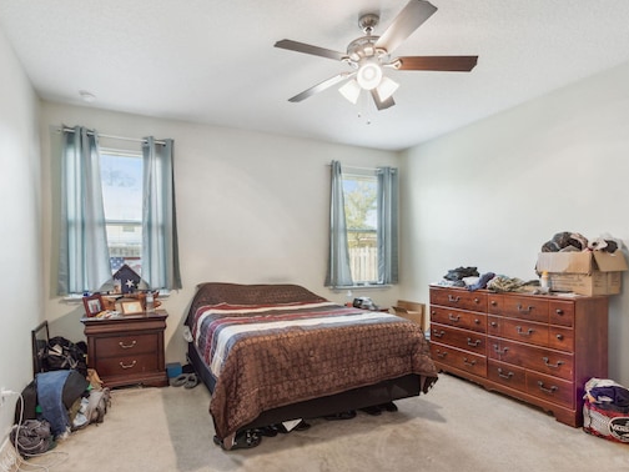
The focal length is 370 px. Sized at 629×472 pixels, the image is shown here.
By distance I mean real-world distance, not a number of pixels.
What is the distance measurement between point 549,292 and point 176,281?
11.8 ft

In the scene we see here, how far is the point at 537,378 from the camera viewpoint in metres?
3.00

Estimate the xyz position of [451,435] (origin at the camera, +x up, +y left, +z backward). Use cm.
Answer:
(-139, -95, -256)

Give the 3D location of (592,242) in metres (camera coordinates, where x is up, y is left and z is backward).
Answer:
(-0.06, -2.17, -2.93)

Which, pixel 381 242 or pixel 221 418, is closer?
pixel 221 418

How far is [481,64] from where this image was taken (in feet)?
9.79

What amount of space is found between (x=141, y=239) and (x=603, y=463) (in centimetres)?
426

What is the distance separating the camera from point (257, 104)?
3747mm

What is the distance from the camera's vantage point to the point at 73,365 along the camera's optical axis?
3.18 meters

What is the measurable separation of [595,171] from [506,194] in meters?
0.85

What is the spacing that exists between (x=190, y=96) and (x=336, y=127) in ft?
5.63

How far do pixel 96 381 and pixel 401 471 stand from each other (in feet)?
8.69

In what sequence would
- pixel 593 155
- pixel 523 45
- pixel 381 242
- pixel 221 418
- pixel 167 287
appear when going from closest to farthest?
pixel 221 418, pixel 523 45, pixel 593 155, pixel 167 287, pixel 381 242

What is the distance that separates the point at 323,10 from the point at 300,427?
9.18 feet

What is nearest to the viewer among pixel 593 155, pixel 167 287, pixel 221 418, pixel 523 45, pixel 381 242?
pixel 221 418

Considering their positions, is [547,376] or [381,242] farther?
[381,242]

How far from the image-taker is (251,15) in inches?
92.5

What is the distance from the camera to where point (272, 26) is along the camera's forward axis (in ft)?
8.09

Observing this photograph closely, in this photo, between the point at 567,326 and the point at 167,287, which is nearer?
the point at 567,326

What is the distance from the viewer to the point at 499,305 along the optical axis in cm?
334

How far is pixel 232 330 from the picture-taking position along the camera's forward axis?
2668 mm

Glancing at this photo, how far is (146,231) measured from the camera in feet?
12.9

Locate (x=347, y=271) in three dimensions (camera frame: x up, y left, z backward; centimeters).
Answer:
(-49, -45, -502)
